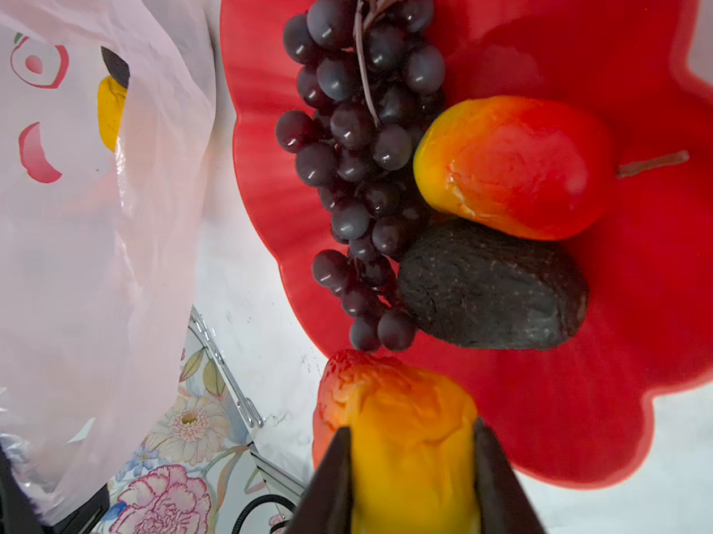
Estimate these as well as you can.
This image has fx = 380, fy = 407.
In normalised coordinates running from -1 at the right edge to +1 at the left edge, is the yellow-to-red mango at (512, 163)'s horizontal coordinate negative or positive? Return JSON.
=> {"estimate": "negative"}
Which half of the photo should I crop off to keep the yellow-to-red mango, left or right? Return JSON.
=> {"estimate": "left"}
